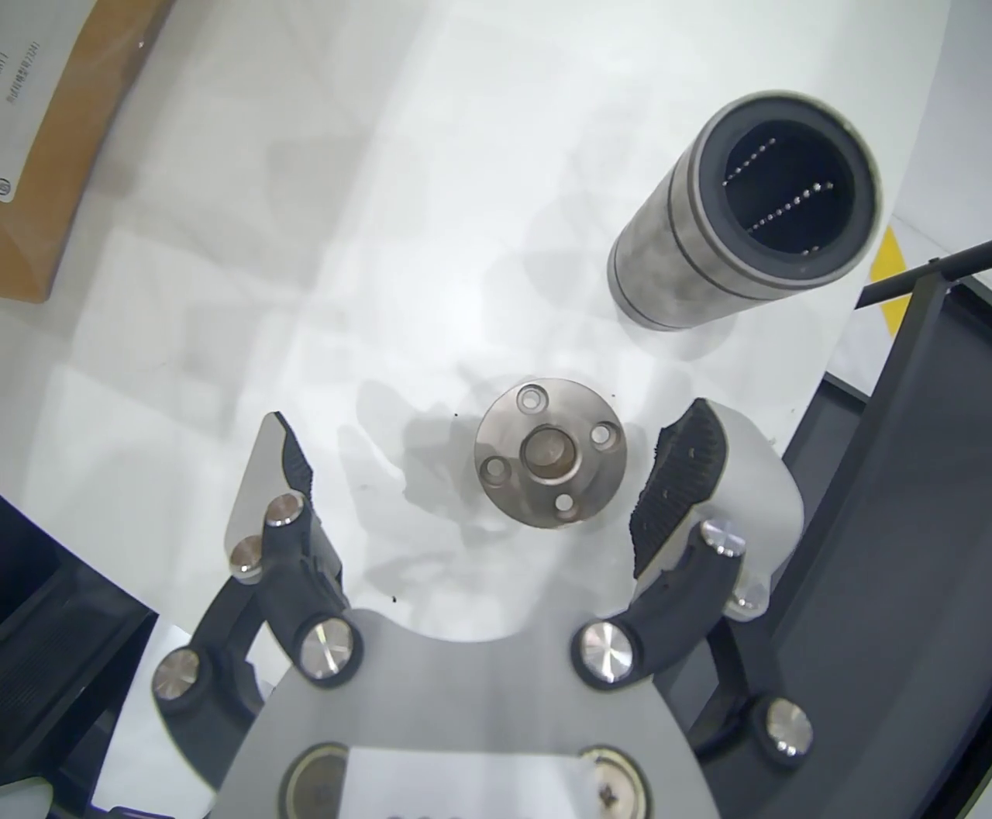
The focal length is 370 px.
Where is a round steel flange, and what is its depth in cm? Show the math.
Location: (549, 442)
Opposite edges: (474, 453), (625, 453)
Span in the image = 625 - 474 = 151 px
True span: about 5.6 cm
Distance = focal length * true span / span in the image = 370 * 5.6 / 151 = 13.7 cm
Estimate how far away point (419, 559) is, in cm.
16.4
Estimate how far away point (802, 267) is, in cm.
8.4
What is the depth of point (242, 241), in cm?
16.8
